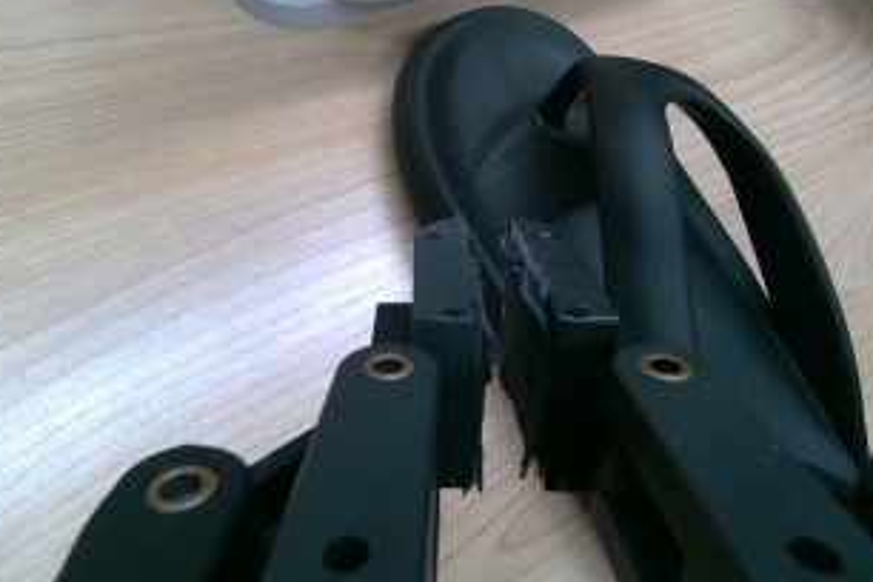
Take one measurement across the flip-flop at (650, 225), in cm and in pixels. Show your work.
Actual size: about 17.5 cm
Opposite edges: (394, 99), (842, 319)
Size in the image = sqrt((842 - 394)^2 + (319 - 99)^2) = 499 px
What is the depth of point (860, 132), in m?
0.338
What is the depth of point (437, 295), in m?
0.086
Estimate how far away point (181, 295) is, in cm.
19.0
